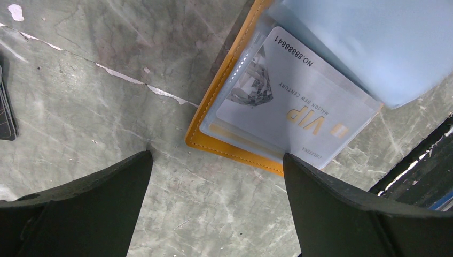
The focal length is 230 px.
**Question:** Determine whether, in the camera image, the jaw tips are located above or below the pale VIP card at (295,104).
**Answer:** below

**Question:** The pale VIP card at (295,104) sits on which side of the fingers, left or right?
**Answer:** right

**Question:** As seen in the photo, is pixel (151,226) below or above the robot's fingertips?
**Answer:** below

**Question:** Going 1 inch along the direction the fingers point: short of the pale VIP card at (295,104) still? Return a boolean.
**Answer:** false

